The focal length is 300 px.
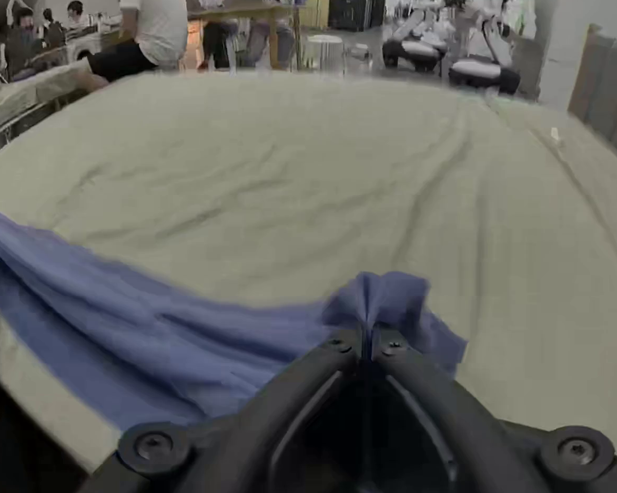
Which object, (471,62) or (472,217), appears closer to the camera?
(472,217)

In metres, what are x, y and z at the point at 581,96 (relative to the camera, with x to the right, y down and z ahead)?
(0.935, -0.495, 0.637)

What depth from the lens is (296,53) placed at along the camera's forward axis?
211.8 cm

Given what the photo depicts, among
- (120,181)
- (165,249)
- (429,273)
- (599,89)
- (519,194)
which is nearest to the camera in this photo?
(429,273)

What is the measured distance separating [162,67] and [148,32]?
235 millimetres

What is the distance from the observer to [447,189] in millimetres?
404

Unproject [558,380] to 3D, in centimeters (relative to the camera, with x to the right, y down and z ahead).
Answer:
(21.1, 13.4, 18.9)

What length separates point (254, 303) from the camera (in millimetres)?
287

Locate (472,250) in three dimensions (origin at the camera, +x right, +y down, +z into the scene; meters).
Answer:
(0.190, 0.010, 0.314)

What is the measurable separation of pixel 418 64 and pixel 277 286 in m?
3.626

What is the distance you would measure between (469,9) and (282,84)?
7.536 feet

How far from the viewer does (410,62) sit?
2.920 metres

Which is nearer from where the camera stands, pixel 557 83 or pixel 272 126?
pixel 272 126

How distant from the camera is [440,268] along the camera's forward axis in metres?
0.301

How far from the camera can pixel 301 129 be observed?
0.575 meters

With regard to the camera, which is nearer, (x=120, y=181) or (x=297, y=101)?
(x=120, y=181)

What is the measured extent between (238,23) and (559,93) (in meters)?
3.279

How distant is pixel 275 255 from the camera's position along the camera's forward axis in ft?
1.084

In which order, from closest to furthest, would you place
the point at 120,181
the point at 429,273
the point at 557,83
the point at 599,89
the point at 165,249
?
the point at 429,273 < the point at 165,249 < the point at 120,181 < the point at 599,89 < the point at 557,83

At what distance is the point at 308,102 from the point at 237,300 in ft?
1.945

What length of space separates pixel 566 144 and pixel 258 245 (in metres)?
0.753

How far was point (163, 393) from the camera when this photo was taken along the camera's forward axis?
19.9 cm

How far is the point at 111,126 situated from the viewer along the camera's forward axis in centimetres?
66.4
